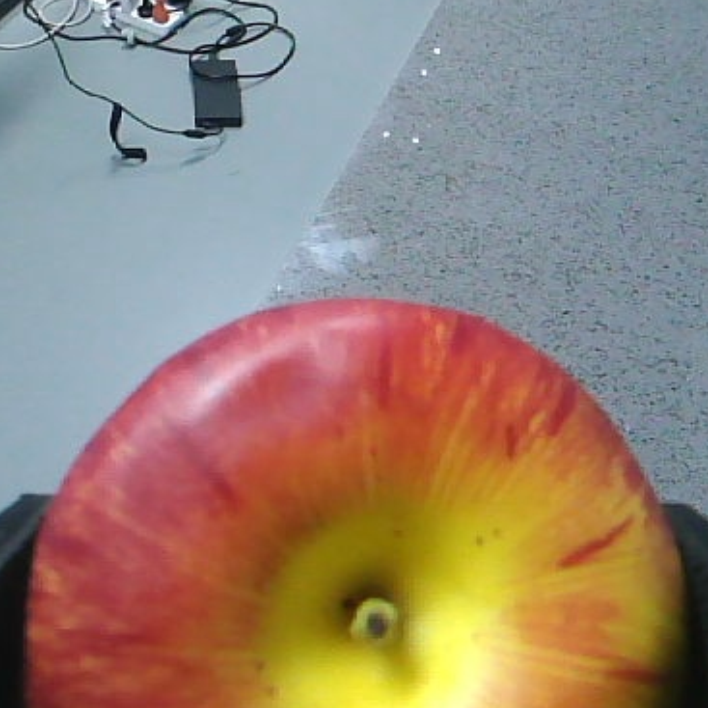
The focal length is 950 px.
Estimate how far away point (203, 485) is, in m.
0.095
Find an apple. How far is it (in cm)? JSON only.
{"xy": [355, 571], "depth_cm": 9.9}
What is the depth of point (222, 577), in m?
0.093
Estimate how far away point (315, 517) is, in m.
0.097
